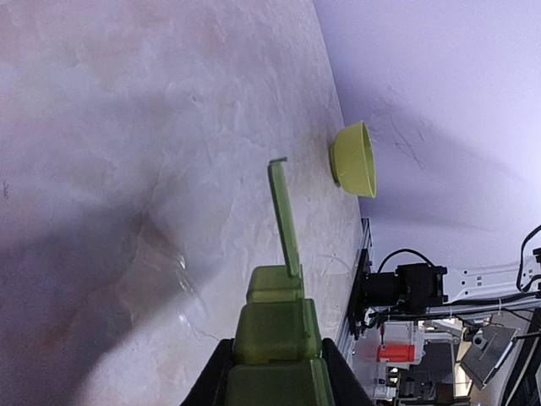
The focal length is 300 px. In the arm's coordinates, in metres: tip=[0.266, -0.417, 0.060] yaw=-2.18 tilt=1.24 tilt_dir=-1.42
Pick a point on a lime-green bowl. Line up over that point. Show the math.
Lime-green bowl: pixel (352, 156)
Where the gripper would land: (164, 335)
Offset right in the picture: about 0.267 m
Offset up in the picture: about 0.177 m
Picture right, in the arm's axes = (cos(yaw), sin(yaw)) = (cos(-2.18), sin(-2.18)) = (-0.572, -0.820)
Picture up, in the arm's axes = (-sin(yaw), cos(yaw)) = (0.820, -0.572)
Move = offset right * picture right + offset up * picture up = 0.267 * (-0.572, -0.820) + 0.177 * (0.820, -0.572) = (-0.008, -0.320) m
Goal = tip + move = (0.266, -0.417) + (-0.008, -0.320) = (0.258, -0.737) m
Length of the move = sqrt((-0.008)^2 + (-0.320)^2) = 0.320 m
Lined up already (within 0.02 m)? 0.320 >= 0.02, so no
